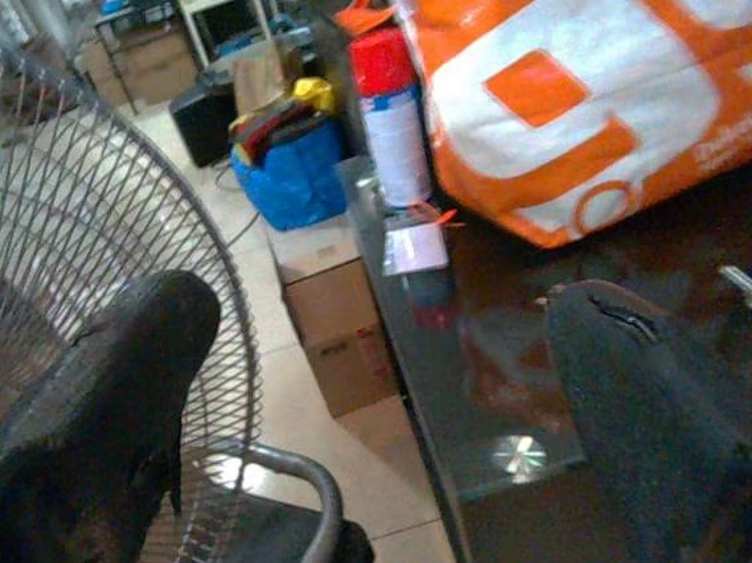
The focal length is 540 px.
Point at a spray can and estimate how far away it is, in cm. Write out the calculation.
Position in the image: (386, 79)
Opposite edges: (375, 31), (411, 203)
Size in the image = √((411 − 375)² + (203 − 31)²) = 176 px
Real size ≈ 18.3 cm
Distance = focal length × real size / size in the image = 540 × 18.3 / 176 = 56.1 cm
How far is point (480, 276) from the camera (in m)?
0.482
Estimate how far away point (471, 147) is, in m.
0.456
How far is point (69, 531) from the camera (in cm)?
6.1
